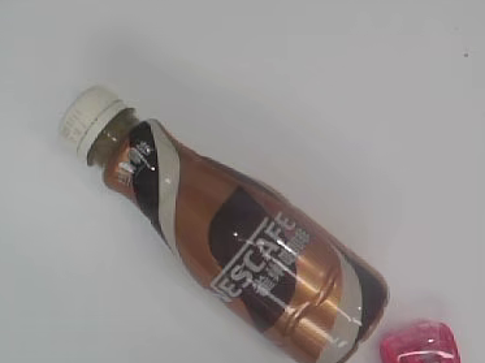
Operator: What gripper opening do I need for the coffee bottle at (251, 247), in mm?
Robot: About 49 mm
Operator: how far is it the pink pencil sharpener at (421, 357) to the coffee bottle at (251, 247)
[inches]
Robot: About 4.5 in
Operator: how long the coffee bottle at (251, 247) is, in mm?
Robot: About 164 mm
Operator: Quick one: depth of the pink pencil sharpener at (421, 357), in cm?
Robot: About 32.7 cm
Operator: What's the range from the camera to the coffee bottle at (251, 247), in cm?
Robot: About 27.4 cm
